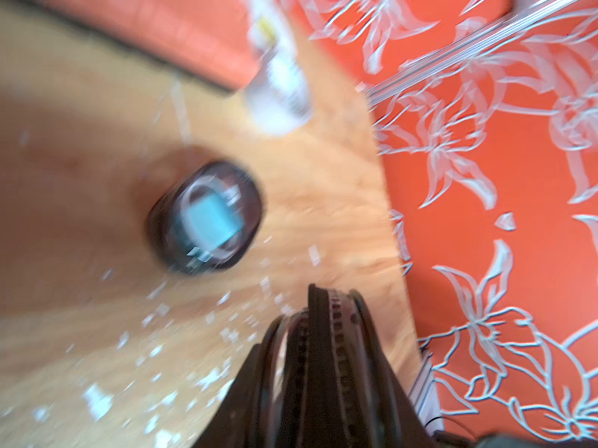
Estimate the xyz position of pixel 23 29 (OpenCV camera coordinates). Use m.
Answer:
(-0.182, -0.121, 0.181)

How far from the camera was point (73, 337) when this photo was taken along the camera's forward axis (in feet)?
0.562

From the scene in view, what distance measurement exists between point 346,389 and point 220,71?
0.900 ft

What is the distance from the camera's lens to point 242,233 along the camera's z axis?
0.243 metres

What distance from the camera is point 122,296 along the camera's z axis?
193 mm

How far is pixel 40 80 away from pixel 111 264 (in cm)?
12.5

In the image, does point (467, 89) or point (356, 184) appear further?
point (467, 89)

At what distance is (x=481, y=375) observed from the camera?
0.614 meters

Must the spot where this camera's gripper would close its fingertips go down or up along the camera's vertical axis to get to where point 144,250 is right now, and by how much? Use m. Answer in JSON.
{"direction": "up", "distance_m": 0.029}

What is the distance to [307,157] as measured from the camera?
16.29 inches

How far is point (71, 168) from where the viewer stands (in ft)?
0.610

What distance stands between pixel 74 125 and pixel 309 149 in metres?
0.300

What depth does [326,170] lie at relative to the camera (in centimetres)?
45.4

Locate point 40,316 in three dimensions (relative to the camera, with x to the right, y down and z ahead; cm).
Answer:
(-15.0, 5.0, 16.3)

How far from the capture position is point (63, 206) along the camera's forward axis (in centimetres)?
18.0

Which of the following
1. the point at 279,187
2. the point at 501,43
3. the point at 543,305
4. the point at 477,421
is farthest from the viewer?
the point at 477,421

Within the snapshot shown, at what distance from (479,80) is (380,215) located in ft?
1.408

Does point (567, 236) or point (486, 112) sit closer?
point (567, 236)

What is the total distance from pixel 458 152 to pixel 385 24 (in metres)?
0.354

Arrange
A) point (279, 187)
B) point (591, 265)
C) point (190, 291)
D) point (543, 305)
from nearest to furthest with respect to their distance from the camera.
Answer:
point (190, 291) → point (279, 187) → point (591, 265) → point (543, 305)

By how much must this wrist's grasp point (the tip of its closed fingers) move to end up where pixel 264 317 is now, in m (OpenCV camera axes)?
(-0.045, 0.049, 0.189)

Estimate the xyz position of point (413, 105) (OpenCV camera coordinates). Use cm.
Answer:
(34.7, -33.4, 71.7)

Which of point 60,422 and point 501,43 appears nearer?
point 60,422

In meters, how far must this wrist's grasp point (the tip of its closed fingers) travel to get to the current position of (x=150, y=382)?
0.164

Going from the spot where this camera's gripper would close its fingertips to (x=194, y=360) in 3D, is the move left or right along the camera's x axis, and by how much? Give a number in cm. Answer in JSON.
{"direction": "left", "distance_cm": 9.5}

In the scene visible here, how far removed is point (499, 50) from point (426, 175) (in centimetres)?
33.5

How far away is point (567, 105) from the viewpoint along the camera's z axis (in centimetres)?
50.4
